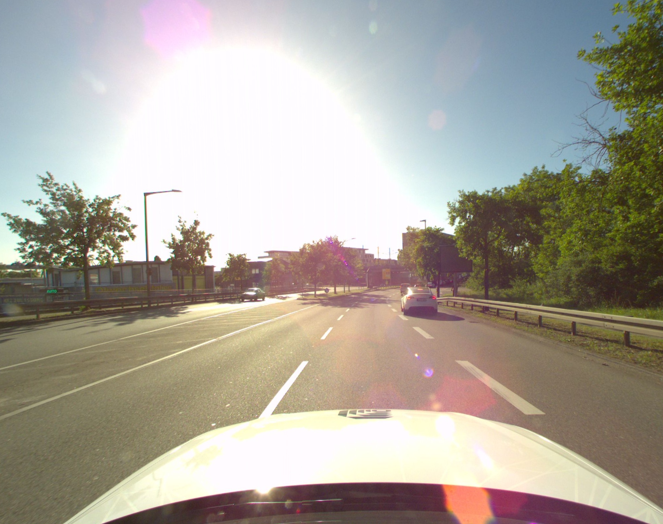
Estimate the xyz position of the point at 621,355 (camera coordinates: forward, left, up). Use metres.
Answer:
(5.89, -5.85, -1.85)

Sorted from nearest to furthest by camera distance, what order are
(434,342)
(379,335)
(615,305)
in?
(434,342) < (379,335) < (615,305)

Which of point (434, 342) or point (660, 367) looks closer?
point (660, 367)

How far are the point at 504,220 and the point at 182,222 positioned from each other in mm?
27813

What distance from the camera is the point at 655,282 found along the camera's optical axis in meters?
12.7

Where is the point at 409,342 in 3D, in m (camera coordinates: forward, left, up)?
(9.01, -2.28, -2.29)

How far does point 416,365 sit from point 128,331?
11186mm

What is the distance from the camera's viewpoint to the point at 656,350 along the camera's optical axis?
5.78 m

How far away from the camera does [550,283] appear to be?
58.9ft

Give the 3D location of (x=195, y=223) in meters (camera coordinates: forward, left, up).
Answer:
(32.39, 12.67, 3.47)

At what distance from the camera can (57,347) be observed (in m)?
9.35

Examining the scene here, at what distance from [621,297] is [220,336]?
16407 millimetres

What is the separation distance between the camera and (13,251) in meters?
18.3

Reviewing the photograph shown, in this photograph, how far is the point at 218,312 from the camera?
70.6ft

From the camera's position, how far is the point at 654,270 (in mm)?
13015

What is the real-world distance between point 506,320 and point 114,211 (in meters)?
21.5

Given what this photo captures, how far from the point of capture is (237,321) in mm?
15793

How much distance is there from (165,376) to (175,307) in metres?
23.1

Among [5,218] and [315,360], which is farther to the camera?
[5,218]

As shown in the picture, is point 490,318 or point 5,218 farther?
point 5,218

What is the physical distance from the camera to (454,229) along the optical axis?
1644cm

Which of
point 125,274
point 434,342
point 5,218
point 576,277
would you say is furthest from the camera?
point 125,274

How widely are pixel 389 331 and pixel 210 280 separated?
190 ft
